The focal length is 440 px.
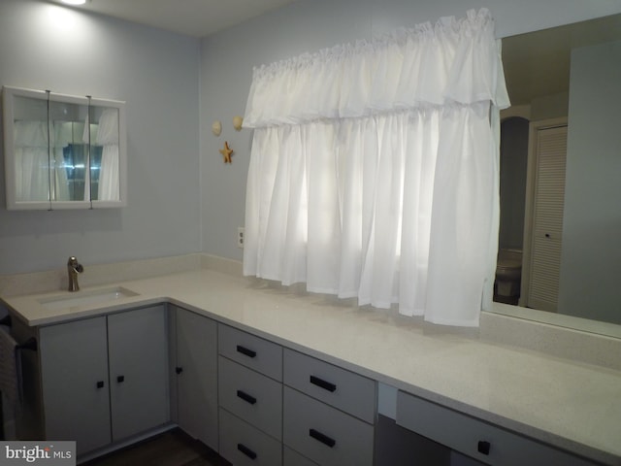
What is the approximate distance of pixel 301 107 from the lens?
2.20m

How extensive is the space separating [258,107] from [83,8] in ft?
3.72

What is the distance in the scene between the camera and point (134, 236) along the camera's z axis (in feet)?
9.16

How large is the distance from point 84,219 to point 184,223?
65 centimetres

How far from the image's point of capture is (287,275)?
2303mm

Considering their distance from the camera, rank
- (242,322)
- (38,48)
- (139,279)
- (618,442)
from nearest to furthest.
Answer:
(618,442) → (242,322) → (38,48) → (139,279)

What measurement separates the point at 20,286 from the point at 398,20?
233cm

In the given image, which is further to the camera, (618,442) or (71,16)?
(71,16)

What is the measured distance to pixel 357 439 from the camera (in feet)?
4.93

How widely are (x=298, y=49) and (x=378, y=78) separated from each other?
0.69 m

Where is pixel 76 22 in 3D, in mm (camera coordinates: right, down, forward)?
(-1317, -1180, 2457)

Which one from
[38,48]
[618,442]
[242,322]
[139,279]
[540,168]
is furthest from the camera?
[139,279]

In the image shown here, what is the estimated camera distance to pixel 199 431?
2.26 m

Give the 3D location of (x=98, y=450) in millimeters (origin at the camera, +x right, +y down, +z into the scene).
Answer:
(-1074, 1103, 2215)

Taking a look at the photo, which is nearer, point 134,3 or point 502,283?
point 502,283

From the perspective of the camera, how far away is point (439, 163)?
67.2 inches

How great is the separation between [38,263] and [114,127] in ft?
2.87

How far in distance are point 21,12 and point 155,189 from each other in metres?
1.16

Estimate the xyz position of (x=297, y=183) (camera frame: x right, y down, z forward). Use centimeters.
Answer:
(-7, -26, 228)

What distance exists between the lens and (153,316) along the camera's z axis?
7.68 feet

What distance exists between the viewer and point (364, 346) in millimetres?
1646

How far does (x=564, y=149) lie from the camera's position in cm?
157

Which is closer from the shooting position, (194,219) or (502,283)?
(502,283)
